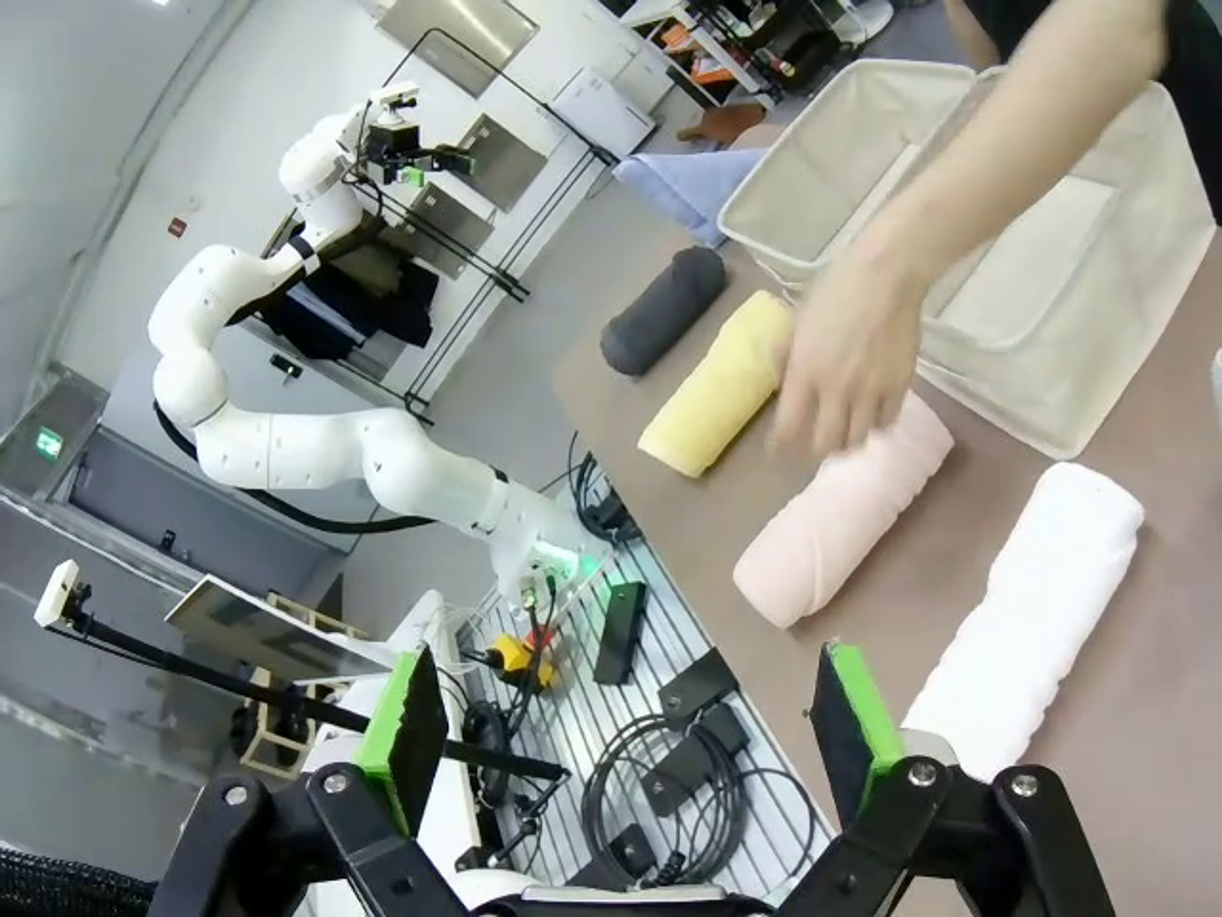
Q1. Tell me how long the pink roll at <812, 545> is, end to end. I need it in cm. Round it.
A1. 22 cm

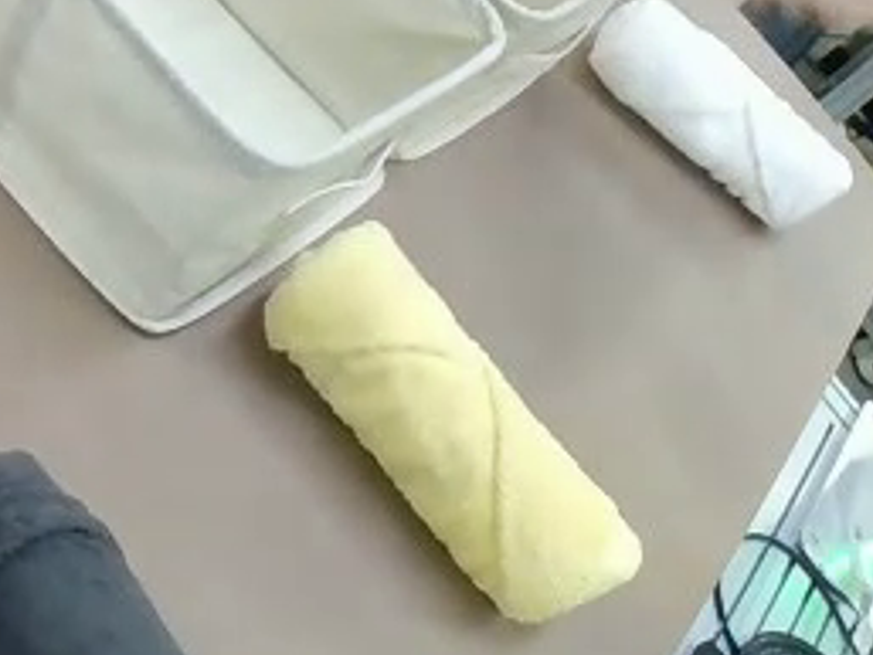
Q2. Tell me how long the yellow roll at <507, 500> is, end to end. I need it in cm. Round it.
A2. 21 cm

